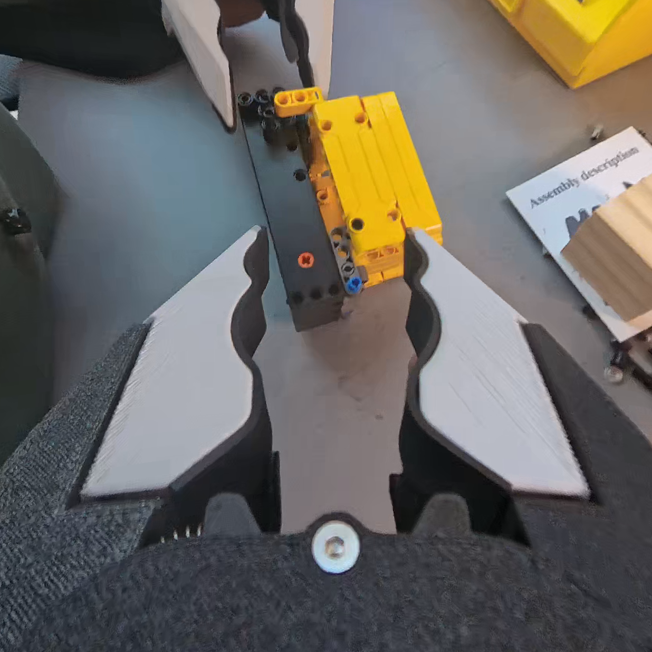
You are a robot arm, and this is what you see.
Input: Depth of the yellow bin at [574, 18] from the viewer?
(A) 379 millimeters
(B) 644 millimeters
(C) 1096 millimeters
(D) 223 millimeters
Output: D
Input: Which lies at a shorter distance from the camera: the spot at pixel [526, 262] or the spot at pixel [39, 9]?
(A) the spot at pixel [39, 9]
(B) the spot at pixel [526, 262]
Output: B
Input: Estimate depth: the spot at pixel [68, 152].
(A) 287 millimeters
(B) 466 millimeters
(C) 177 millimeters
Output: A
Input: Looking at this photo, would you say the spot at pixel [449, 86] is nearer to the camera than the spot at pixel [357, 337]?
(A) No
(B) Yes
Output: A
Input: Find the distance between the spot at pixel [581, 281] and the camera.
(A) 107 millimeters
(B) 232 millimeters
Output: B
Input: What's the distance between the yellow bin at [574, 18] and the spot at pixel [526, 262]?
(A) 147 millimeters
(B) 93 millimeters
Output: A
